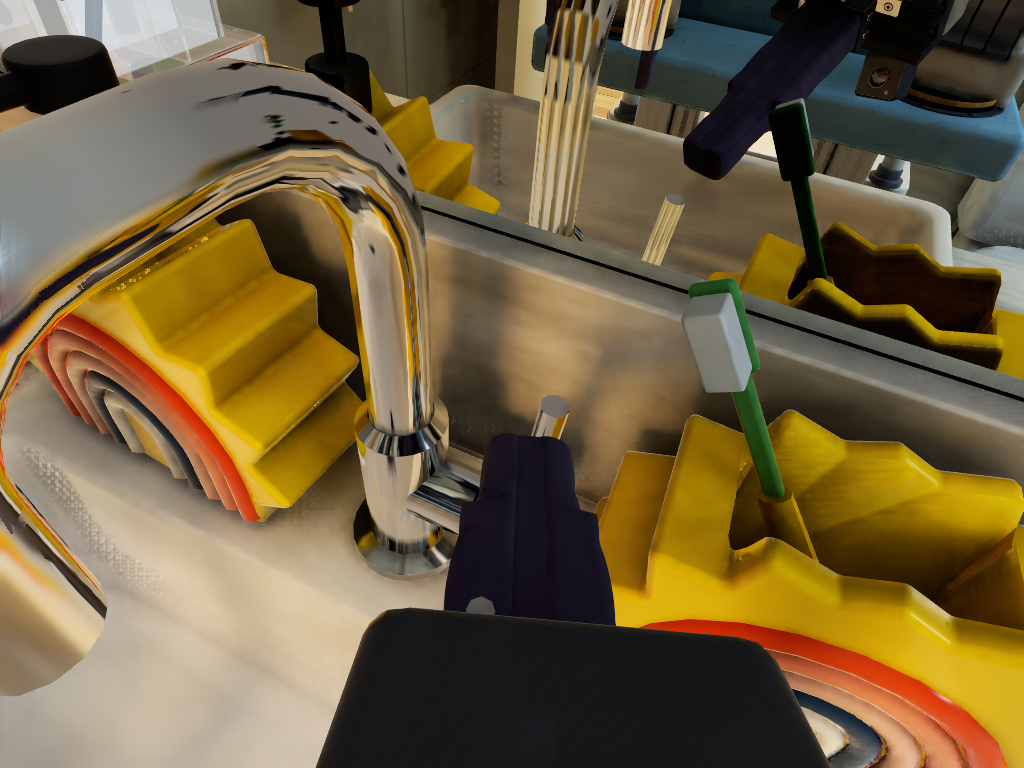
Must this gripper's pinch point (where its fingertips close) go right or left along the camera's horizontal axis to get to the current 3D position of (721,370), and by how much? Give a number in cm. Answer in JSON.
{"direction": "right", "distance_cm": 4.6}

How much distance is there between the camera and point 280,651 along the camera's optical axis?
32.7cm

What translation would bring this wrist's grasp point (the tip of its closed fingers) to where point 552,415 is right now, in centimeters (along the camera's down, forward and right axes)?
(-1.2, 2.1, 0.8)

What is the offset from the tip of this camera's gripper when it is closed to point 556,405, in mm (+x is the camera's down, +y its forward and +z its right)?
(-15, 23, 10)

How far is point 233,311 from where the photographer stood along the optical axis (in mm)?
236

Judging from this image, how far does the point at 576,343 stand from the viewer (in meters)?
0.247

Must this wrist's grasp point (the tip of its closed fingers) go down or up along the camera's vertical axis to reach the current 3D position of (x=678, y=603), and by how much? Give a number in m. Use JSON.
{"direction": "down", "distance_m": 0.043}

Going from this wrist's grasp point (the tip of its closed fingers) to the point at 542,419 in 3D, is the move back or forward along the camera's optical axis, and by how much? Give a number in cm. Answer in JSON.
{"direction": "forward", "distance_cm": 2.3}

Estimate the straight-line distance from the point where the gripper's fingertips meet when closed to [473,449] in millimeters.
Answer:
159

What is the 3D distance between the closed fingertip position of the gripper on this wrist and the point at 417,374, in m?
0.055

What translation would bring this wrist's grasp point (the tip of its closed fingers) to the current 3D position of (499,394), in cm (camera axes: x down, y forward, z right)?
(-1.6, 12.0, -0.9)

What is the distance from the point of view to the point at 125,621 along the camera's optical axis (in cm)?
35.6

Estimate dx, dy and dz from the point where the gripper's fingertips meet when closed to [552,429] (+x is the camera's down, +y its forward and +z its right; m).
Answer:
(-0.007, 0.025, 0.008)

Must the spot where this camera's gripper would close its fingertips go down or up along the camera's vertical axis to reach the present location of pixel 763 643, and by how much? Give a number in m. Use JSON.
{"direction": "down", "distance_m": 0.051}

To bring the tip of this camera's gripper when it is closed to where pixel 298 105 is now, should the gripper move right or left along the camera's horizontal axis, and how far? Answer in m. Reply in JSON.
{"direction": "left", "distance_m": 0.042}

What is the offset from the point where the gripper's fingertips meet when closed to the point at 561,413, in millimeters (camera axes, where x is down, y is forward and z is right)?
(-12, 22, 11)

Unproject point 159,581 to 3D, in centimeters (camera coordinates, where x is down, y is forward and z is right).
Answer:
(10.7, 34.5, -19.1)
